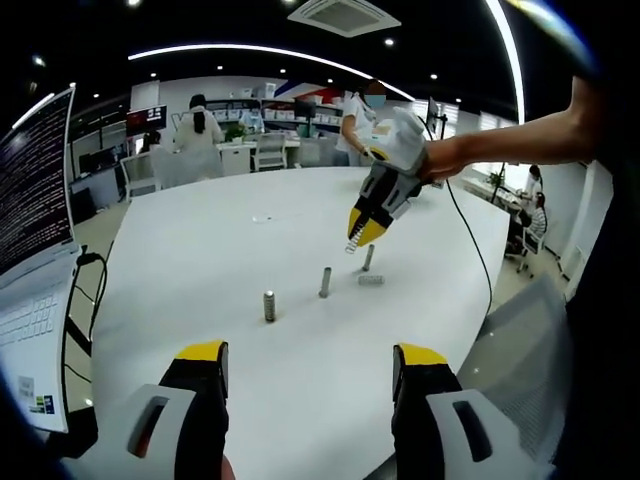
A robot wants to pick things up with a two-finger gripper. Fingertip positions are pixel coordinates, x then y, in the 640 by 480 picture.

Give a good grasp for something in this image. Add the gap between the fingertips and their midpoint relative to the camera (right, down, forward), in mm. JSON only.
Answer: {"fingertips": [[257, 305], [282, 309]], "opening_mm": 38, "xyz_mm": [-65, 84, 293]}

